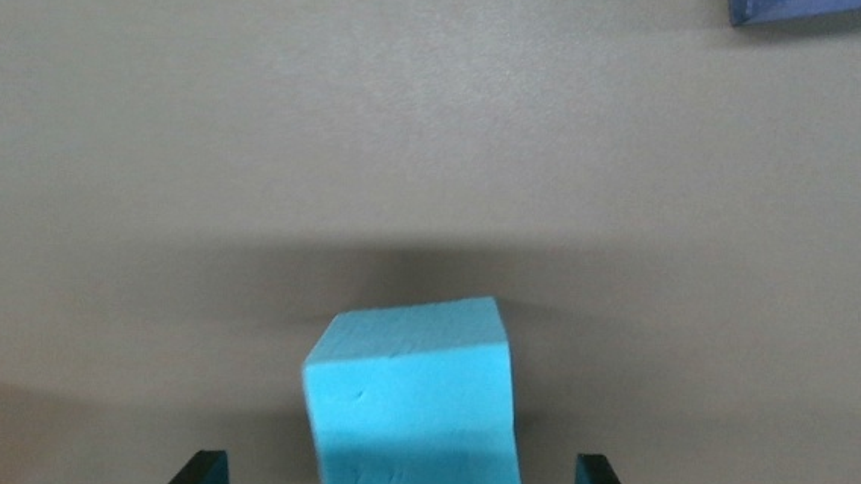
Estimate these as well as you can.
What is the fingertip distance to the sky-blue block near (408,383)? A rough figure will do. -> 1 in.
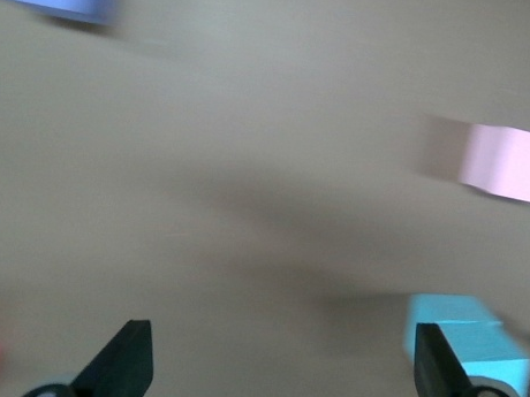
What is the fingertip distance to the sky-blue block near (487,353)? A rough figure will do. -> 11 in.
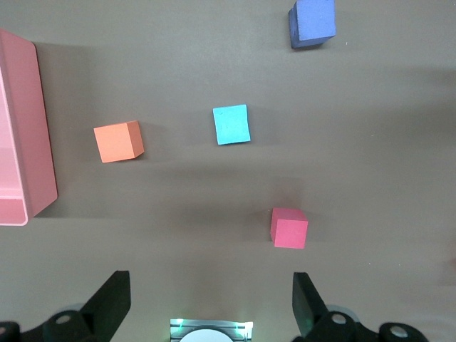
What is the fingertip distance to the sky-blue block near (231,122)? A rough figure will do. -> 13 in.
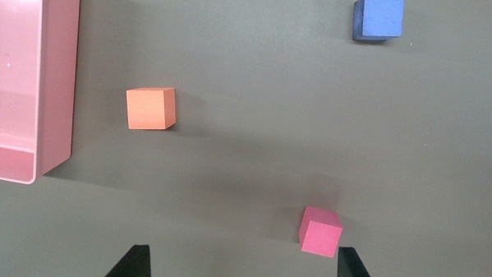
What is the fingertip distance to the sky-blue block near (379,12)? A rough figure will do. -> 17 in.
